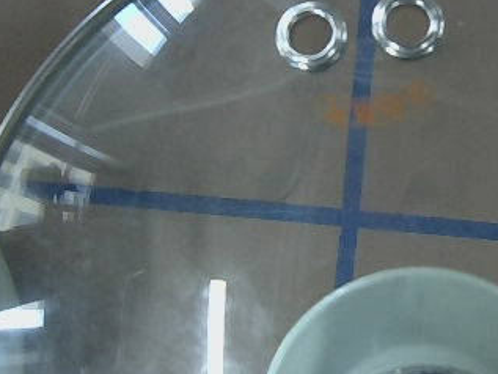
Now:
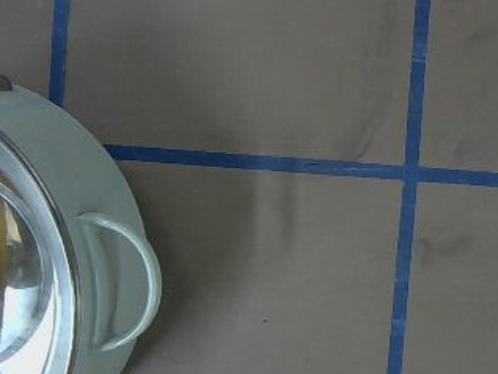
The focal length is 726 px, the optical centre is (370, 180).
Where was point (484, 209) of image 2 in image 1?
[438, 262]
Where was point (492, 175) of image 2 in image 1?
[449, 222]
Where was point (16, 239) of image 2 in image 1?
out of view
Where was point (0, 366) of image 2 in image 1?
out of view
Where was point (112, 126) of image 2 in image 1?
out of view
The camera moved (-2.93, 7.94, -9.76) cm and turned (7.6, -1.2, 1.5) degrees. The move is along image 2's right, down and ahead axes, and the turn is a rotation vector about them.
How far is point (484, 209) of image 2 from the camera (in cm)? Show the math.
Same point in image 1: (438, 262)
Lens distortion: small
Without the rotation = (438, 262) rotated by (-7.6, 1.2, -1.5) degrees = (459, 360)
Disparity in y = 360 - 209 = 151 px
Pixels from centre = 360 - 180 = 180 px
Depth = (focal length * move down - pixels from centre * move ahead) / disparity = (726 * 7.94 - 180 * (-9.76)) / 151 = (5764.44 - (-1756.8)) / 151 = 7521.24 / 151 = 49.8 cm
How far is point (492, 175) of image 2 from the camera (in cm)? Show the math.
Same point in image 1: (449, 222)
Lens distortion: small
Without the rotation = (449, 222) rotated by (-7.6, 1.2, -1.5) degrees = (468, 318)
Disparity in y = 318 - 175 = 143 px
Pixels from centre = 318 - 180 = 138 px
Depth = (focal length * move down - pixels from centre * move ahead) / disparity = (726 * 7.94 - 138 * (-9.76)) / 143 = (5764.44 - (-1346.88)) / 143 = 7111.32 / 143 = 49.7 cm
